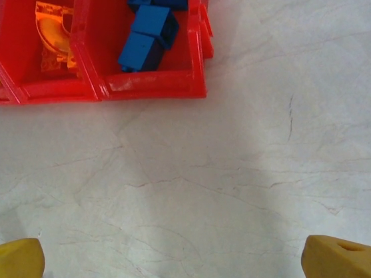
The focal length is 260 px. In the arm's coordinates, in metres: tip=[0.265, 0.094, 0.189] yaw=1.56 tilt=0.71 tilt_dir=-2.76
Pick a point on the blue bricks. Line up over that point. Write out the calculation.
Blue bricks: pixel (152, 32)
Going straight down, the gripper lands at: (228, 220)
Gap right in the image ≈ -0.064 m
Gap up in the image ≈ 0.193 m
Image right, in the arm's axes = (cos(yaw), sin(yaw)) = (cos(1.56), sin(1.56)) = (0.011, 1.000)
Image up, in the arm's axes = (-sin(yaw), cos(yaw)) = (-1.000, 0.011)
Move = gap right × image right + gap up × image up = -0.064 × (0.011, 1.000) + 0.193 × (-1.000, 0.011) = (-0.194, -0.062) m
Target = tip + move = (0.265, 0.094) + (-0.194, -0.062) = (0.071, 0.032) m
Distance to move = √((-0.194)² + (-0.062)²) = 0.204 m
Already lined up (within 0.02 m)? 0.204 ≥ 0.02, so no
